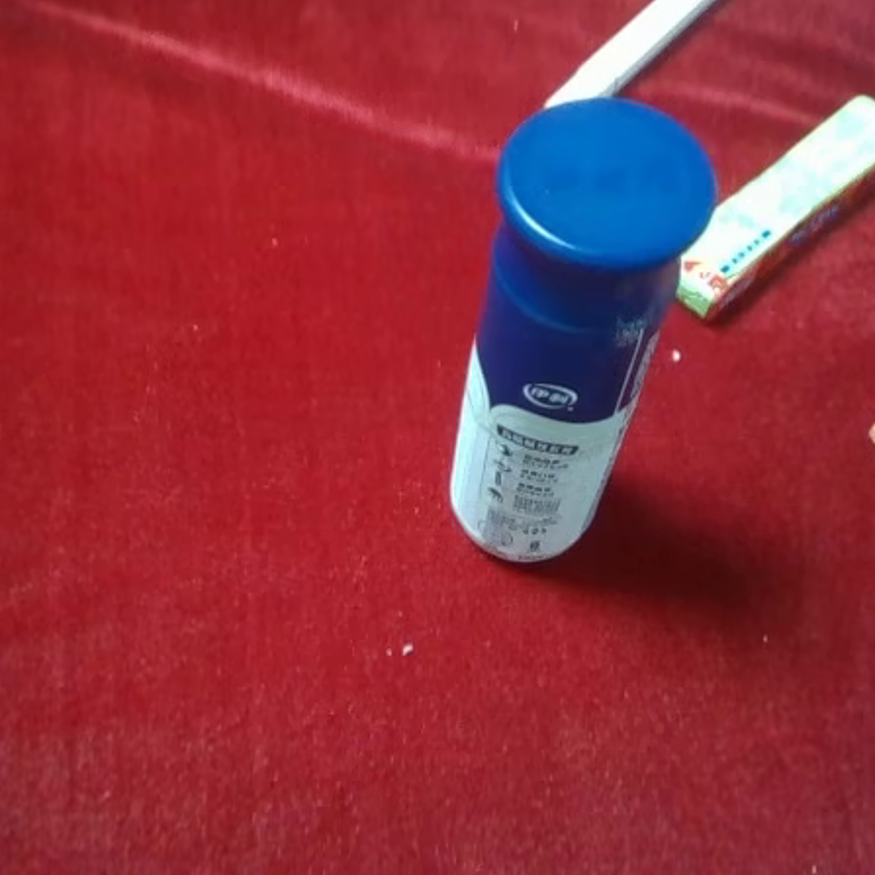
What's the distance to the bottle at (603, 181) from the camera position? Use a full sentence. The bottle at (603, 181) lies at roughly 10.6 in from the camera.
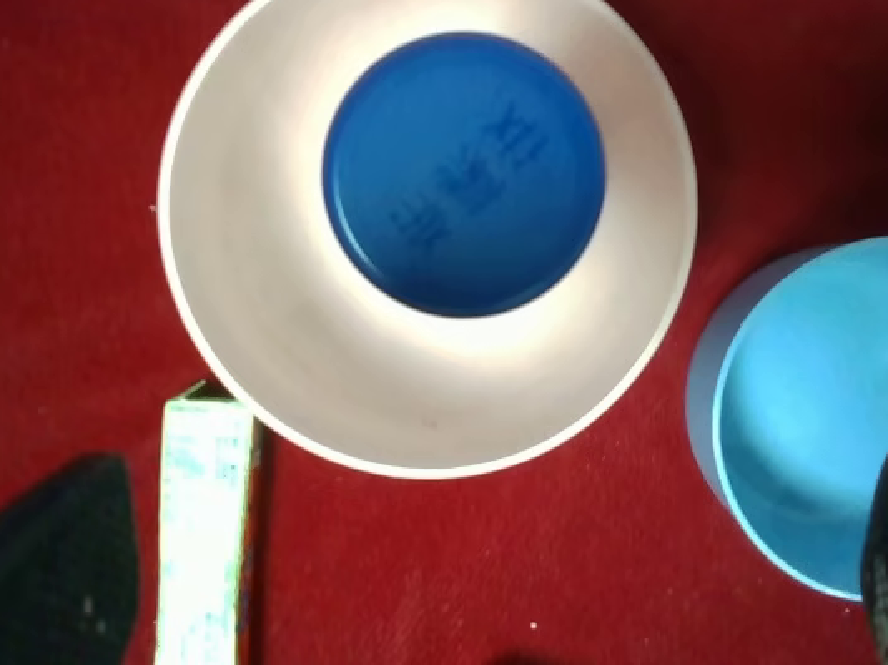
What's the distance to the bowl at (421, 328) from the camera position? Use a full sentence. The bowl at (421, 328) lies at roughly 14.1 in from the camera.
